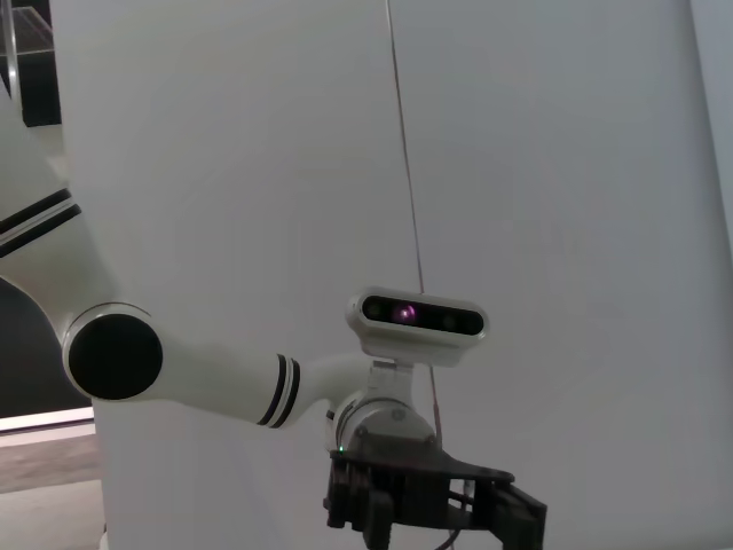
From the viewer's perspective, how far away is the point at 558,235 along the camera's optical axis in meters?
0.806

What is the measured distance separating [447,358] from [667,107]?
487mm

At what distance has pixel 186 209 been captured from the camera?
794mm

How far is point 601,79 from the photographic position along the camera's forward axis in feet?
2.678

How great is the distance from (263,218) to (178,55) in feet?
0.688

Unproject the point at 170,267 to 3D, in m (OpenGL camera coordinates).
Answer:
(-0.232, 0.011, -0.791)

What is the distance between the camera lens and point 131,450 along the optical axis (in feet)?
2.519

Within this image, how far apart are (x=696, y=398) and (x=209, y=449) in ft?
1.827

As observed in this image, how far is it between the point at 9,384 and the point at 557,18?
3.900ft

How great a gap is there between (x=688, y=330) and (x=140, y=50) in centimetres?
70.6

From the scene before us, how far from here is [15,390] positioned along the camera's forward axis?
1369mm

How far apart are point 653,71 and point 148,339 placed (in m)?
0.664

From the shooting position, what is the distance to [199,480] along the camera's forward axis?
2.528 ft

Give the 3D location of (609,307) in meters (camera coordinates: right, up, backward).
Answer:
(0.272, -0.036, -0.806)

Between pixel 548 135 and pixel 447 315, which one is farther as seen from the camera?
pixel 548 135

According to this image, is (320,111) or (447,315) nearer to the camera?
(447,315)

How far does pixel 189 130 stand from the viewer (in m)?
0.797

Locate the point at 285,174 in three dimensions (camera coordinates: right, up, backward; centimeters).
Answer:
(-10.2, 11.8, -79.8)

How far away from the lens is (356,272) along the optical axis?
2.613ft

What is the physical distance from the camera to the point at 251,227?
2.609 feet

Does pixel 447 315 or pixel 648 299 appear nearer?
pixel 447 315
